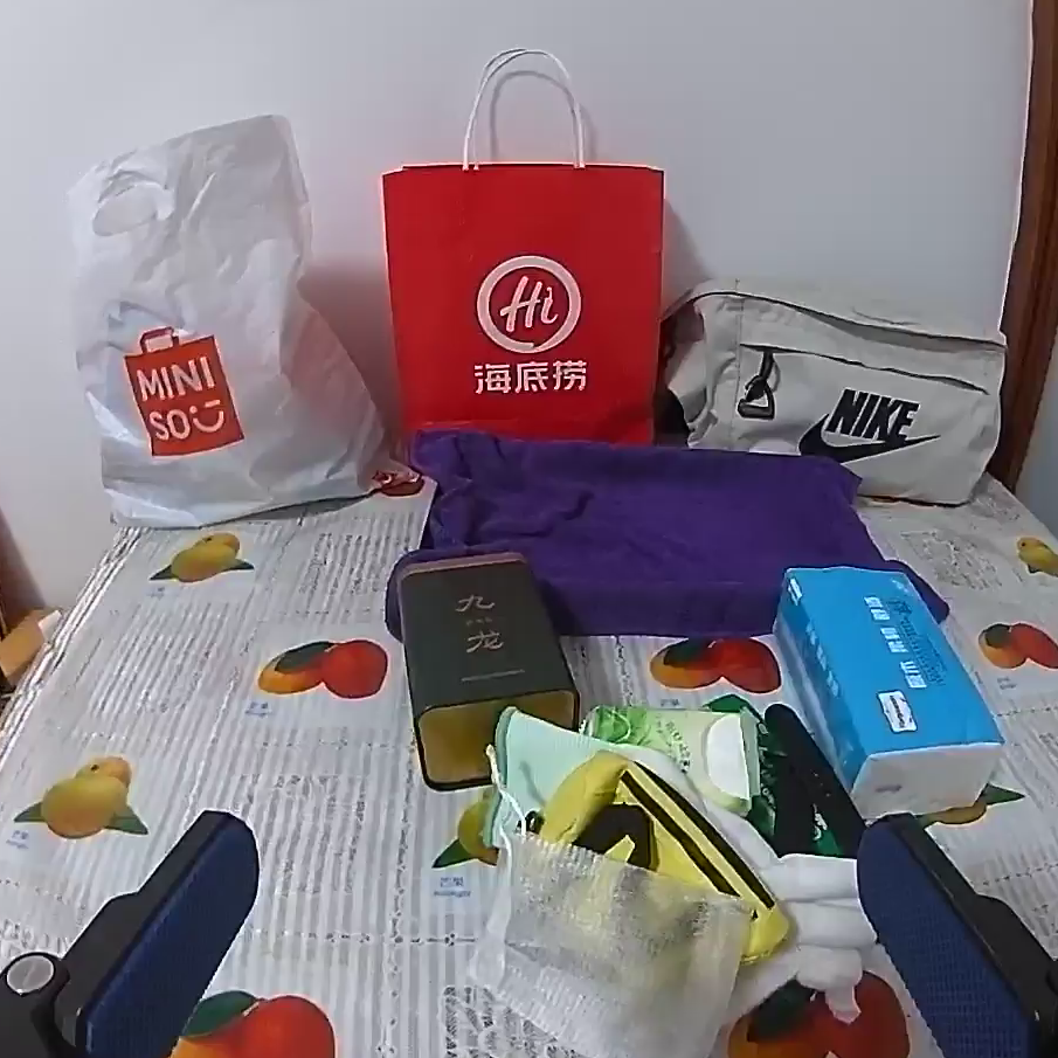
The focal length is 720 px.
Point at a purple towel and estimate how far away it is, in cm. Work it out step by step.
Position in the image: (633, 537)
Opposite edges: (427, 526), (883, 559)
Apparent size = sqrt((883 - 427)**2 + (559 - 526)**2) = 457 px
True size ~ 33.8 cm
Depth = focal length * true size / apparent size = 720 * 33.8 / 457 = 53.3 cm
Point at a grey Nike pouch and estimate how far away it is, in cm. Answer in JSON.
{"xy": [789, 368], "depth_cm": 59.2}
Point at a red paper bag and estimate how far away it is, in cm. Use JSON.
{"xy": [523, 272], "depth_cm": 54.0}
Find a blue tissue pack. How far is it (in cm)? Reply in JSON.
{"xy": [893, 706], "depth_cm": 33.8}
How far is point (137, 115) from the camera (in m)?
0.48
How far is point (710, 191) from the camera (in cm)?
62.1
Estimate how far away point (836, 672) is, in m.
0.36
